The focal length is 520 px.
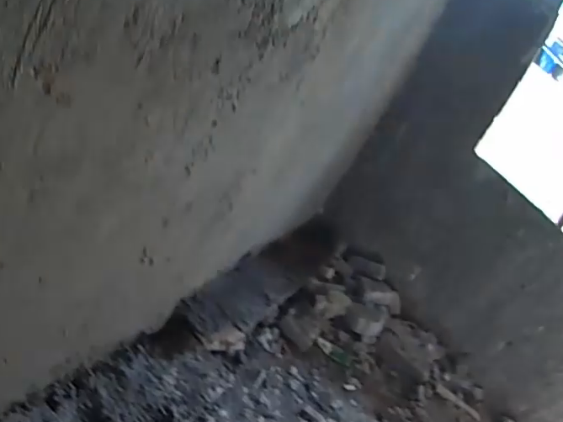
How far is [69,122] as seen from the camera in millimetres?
633

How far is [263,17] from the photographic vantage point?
2.973 feet

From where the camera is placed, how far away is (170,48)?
2.380 ft

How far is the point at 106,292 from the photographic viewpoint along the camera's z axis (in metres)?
1.114

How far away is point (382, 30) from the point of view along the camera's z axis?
5.266ft

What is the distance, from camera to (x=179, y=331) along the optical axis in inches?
68.78
